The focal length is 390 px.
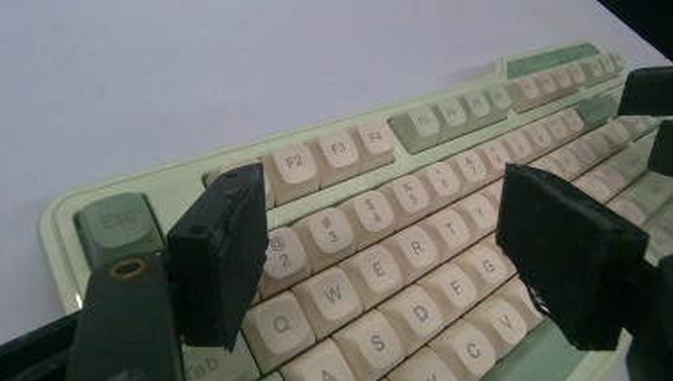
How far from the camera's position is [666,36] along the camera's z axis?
448mm

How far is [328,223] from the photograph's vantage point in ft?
0.425

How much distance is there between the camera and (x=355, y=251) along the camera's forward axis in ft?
0.444

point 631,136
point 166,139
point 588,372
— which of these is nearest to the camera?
point 588,372

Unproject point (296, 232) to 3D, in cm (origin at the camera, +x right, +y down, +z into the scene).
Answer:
(-1.3, 1.4, 12.8)

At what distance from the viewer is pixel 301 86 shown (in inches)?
8.47

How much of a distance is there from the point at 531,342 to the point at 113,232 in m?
0.141

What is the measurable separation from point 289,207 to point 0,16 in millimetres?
168

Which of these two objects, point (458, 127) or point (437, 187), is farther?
point (458, 127)

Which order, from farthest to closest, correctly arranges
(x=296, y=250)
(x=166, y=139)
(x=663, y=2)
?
(x=663, y=2)
(x=166, y=139)
(x=296, y=250)

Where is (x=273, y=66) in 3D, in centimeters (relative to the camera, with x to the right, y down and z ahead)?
(-3.5, -6.9, 21.6)

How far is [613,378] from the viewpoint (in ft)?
0.563

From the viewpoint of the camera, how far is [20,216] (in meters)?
0.136

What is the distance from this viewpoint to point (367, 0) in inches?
11.25

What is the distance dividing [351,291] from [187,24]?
0.580 ft

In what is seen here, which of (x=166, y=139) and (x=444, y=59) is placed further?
(x=444, y=59)

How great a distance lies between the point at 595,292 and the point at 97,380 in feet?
0.254

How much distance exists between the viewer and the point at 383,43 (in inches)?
10.31

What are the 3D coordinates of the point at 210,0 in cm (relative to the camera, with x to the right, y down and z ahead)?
(-7.5, -11.4, 23.1)

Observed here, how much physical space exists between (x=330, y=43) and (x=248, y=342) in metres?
0.193

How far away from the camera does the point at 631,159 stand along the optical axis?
0.221m

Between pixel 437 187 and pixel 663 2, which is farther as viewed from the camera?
pixel 663 2

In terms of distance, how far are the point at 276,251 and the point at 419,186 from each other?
0.208 ft
